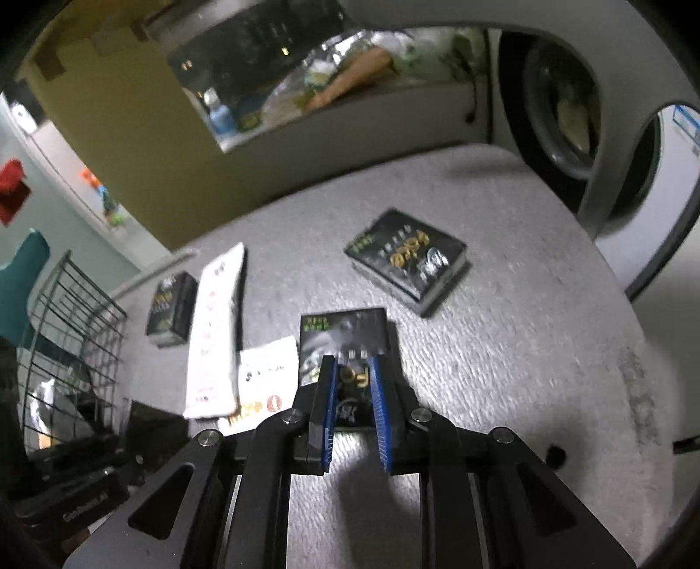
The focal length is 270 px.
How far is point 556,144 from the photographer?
390 mm

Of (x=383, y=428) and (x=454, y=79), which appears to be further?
(x=454, y=79)

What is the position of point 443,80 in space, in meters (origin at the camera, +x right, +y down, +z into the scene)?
(0.249, -0.559, 0.517)

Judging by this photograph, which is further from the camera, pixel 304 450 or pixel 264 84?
pixel 264 84

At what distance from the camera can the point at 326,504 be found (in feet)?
0.362

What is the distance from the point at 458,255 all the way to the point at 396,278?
38mm

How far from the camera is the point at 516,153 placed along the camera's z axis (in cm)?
52.5

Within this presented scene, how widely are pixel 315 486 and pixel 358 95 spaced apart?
0.748 metres

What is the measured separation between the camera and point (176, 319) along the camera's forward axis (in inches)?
7.48

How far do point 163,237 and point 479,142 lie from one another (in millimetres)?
841

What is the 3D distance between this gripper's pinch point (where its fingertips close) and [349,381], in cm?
0.9

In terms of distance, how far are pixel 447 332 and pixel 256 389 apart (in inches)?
4.66

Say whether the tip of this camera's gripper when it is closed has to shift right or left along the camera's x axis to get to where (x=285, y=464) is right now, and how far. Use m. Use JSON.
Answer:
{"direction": "left", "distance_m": 0.018}

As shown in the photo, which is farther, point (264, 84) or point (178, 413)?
point (264, 84)

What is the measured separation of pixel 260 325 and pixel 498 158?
0.820 ft

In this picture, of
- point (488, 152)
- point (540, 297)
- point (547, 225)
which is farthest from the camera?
point (488, 152)

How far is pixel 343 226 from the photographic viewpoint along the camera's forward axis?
206mm

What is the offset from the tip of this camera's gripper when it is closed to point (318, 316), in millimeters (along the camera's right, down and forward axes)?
(-18, -23, 17)

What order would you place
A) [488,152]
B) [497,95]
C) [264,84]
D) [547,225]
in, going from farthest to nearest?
[264,84] → [497,95] → [488,152] → [547,225]

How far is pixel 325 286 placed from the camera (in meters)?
0.182

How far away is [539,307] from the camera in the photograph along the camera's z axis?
0.131 m

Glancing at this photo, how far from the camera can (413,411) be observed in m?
0.078

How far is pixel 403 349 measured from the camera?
145mm

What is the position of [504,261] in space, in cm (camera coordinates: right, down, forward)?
(9.9, -1.9, 15.2)

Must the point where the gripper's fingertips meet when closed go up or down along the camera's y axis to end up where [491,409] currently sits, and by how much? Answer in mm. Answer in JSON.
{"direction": "down", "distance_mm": 23}

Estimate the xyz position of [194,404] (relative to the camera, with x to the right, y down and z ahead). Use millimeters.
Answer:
(-107, 78, 153)

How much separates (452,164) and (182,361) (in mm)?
288
